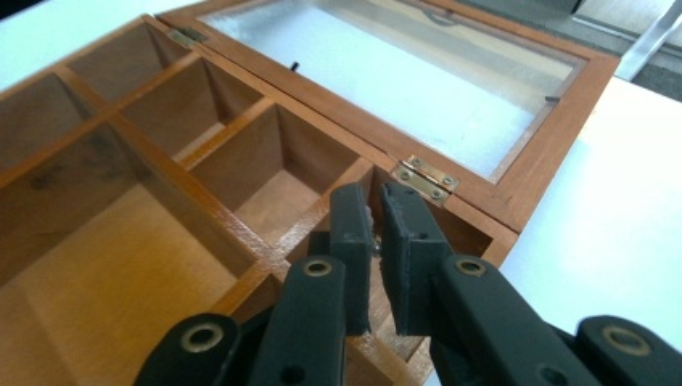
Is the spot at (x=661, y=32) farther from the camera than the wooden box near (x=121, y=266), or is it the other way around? the spot at (x=661, y=32)
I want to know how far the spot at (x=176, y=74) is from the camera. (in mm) around 198 millimeters
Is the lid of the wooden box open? Yes, it is open.
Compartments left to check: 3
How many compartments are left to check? 3 compartments
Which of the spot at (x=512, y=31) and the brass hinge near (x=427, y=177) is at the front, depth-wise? the brass hinge near (x=427, y=177)
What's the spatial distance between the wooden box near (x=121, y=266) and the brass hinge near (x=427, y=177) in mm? around 166 millimeters
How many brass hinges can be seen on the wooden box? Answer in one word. Two
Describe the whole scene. A wooden box divided into compartments sits on a white surface, with its framed, see-through lid folded back. Black gripper fingers with brass-coloured round fittings reach over one of the compartments.
